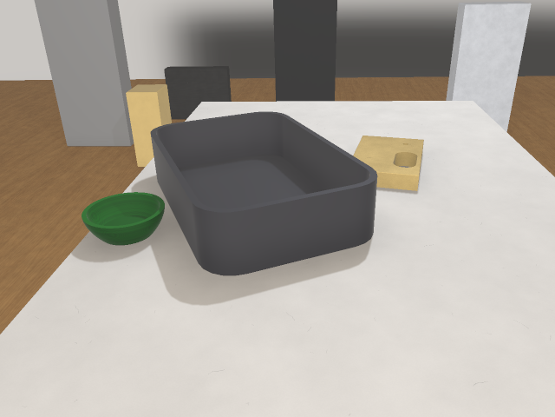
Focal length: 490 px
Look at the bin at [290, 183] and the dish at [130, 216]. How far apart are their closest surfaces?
Approx. 1.1cm
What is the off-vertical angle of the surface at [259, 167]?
Approx. 90 deg
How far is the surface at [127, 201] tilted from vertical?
Approx. 20 deg
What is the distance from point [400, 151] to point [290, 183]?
Approx. 15.5cm
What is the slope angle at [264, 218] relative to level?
Approx. 90 deg
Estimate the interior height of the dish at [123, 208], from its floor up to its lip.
Approx. 2.1cm
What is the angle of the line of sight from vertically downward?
Approx. 63 deg
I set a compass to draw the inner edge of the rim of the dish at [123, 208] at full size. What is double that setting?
Approx. 7.0cm
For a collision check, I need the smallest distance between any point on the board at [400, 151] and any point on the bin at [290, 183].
Approx. 2.9cm
